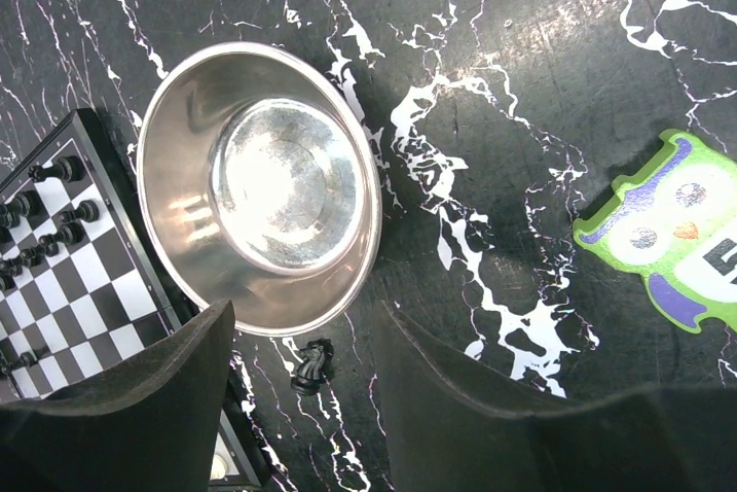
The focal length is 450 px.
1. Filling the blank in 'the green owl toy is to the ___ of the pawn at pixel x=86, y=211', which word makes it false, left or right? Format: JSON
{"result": "left"}
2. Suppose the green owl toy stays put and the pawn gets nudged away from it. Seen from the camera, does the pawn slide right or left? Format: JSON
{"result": "left"}
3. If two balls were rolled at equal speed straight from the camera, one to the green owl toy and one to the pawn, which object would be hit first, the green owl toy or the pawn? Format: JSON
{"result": "the green owl toy"}
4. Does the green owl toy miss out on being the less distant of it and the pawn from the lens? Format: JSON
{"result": "no"}
